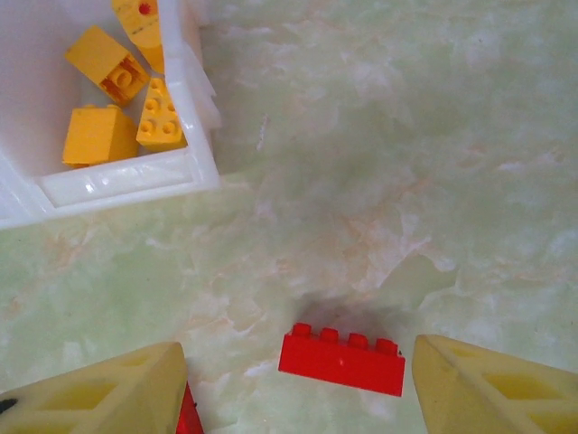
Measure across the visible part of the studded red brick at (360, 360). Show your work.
Physical size ≈ 6.4 cm
Opposite edges: (282, 344), (404, 370)
Size in the image = √((404 - 282)² + (370 - 344)²) = 125 px
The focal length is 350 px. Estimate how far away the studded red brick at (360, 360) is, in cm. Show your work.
Distance from the camera = focal length × physical size / size in the image = 350 × 6.4 / 125 = 17.9 cm
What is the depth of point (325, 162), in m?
0.240
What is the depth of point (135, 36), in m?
0.239
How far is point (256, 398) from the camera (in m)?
0.212
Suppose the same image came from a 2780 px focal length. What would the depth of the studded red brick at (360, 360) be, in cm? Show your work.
Distance from the camera = focal length × physical size / size in the image = 2780 × 6.4 / 125 = 142.3 cm
